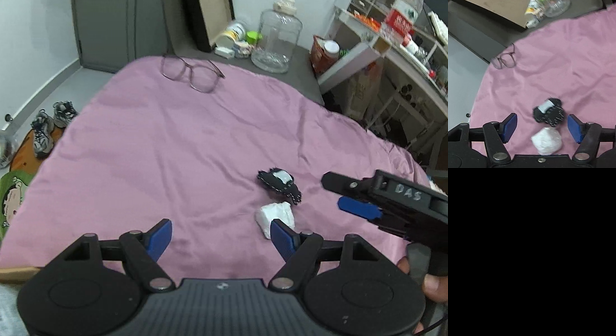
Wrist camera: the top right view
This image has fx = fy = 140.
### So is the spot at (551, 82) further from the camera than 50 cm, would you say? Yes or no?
no

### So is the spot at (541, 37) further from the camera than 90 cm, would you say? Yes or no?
no

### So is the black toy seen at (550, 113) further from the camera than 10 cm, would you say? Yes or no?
yes

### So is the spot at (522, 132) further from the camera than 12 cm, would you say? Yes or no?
yes

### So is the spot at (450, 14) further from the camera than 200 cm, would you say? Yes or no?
no

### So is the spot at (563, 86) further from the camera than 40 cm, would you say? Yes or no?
no

